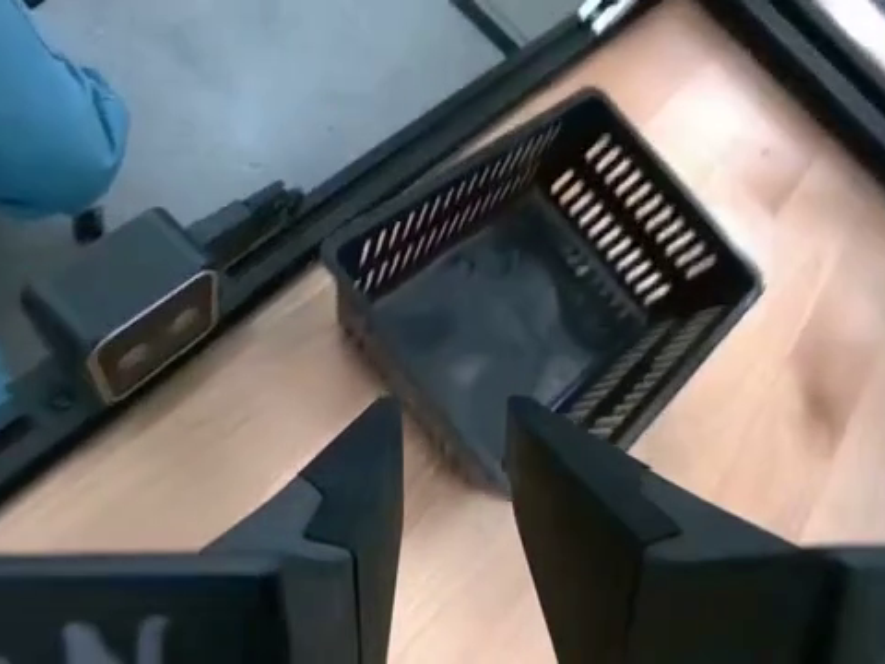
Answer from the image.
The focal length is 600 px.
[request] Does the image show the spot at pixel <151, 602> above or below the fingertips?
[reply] below
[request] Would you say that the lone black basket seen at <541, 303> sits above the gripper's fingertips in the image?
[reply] yes
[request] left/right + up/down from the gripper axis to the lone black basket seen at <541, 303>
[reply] 5.2 cm to the right, then 2.7 cm down
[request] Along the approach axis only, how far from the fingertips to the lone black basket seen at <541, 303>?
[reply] 16.2 cm
